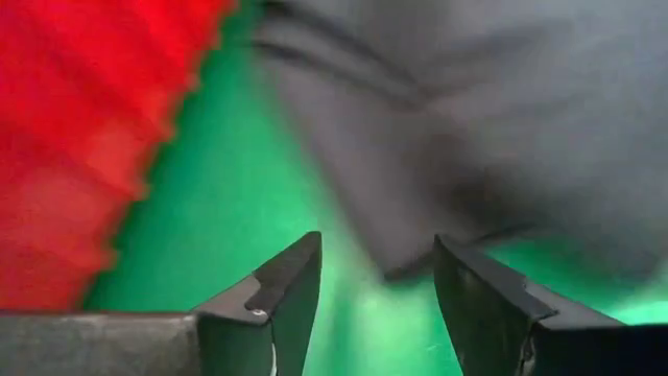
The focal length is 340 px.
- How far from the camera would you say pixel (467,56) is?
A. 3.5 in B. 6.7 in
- B
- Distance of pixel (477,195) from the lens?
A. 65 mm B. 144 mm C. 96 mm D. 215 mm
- B
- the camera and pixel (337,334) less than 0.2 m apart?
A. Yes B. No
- A
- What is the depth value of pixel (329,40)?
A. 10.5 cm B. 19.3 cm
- B
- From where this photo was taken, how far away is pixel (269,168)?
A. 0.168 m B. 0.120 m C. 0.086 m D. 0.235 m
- A
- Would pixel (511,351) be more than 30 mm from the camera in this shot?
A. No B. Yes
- B
